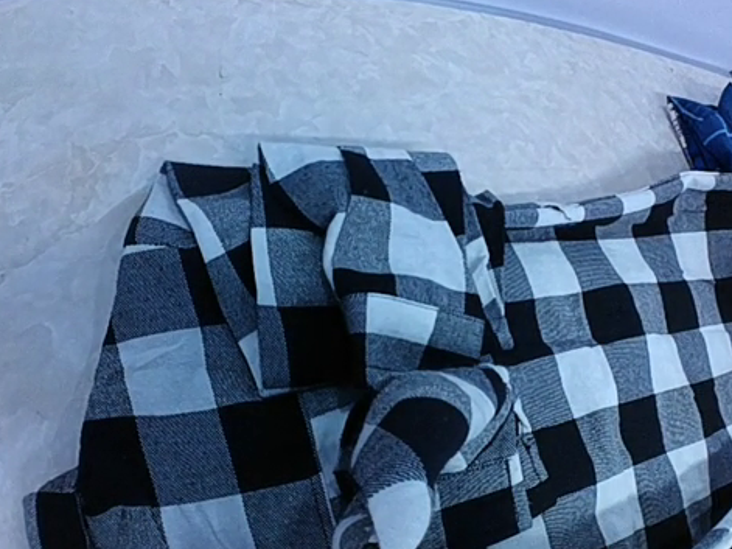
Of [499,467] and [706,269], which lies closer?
[499,467]

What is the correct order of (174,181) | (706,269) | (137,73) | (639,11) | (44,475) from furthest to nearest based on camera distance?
(639,11)
(706,269)
(137,73)
(174,181)
(44,475)

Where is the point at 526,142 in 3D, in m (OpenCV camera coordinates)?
(0.118, -0.099, 0.389)

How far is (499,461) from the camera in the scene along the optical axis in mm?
267

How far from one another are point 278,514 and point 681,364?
29.0 centimetres

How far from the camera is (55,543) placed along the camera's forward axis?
0.174m

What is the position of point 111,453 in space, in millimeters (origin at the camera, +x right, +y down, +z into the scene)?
(-102, 70, 195)

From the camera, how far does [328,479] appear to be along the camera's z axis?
0.788 feet

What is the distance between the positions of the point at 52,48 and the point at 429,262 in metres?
0.269

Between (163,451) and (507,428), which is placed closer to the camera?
(163,451)

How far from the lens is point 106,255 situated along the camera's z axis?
0.253 metres

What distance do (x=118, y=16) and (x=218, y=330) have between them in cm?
23.3

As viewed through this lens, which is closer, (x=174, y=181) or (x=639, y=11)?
(x=174, y=181)

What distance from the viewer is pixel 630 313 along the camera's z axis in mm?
336

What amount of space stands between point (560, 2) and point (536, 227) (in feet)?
1.043

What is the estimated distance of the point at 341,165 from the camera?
0.892ft

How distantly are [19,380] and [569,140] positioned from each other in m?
0.406

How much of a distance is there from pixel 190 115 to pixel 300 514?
22.5 centimetres

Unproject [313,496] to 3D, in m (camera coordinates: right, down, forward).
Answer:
(-0.024, 0.101, 0.235)

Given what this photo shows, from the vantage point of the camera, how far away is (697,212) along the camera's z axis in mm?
391

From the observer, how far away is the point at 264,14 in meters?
0.357

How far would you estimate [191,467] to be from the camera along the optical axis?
0.215 m

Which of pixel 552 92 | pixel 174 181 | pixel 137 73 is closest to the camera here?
pixel 174 181
